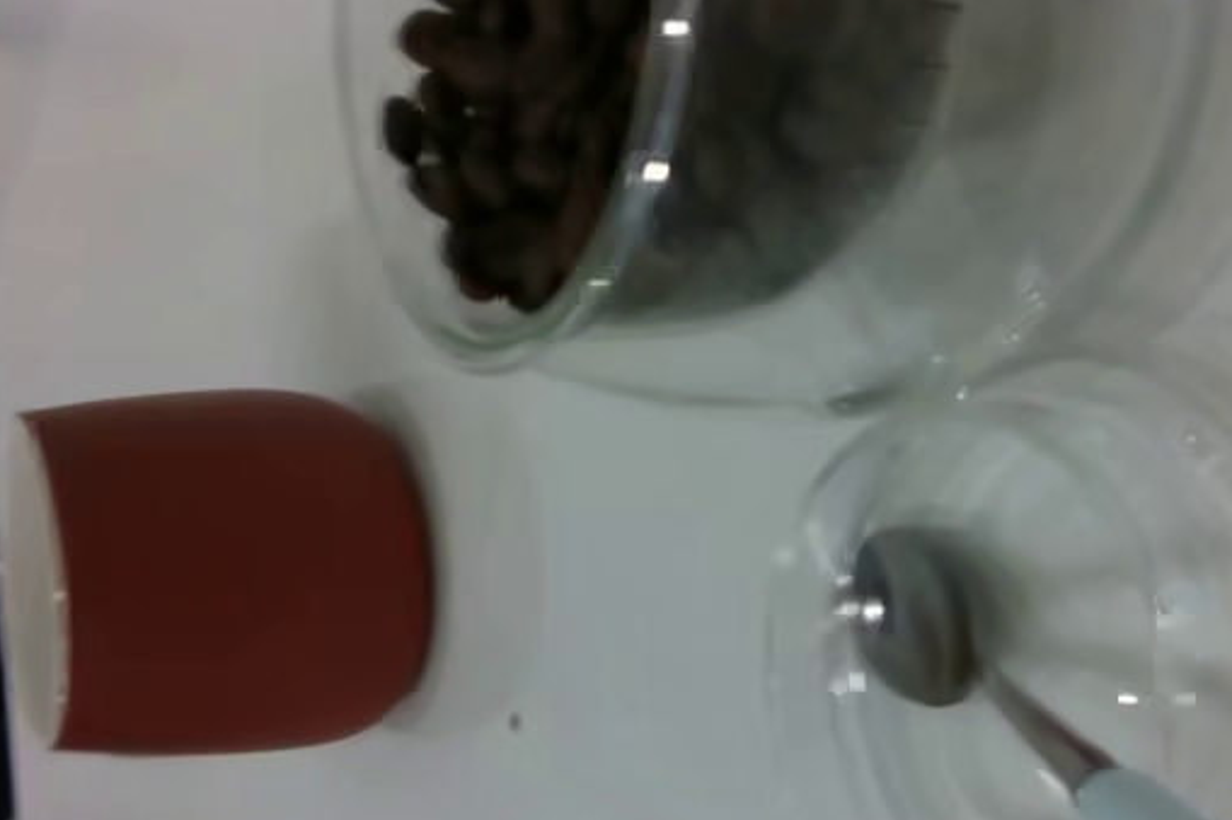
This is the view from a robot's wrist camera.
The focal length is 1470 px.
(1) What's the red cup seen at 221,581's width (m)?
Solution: Somewhere near 0.112 m.
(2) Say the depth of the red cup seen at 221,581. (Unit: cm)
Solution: Estimated at 33.5 cm.
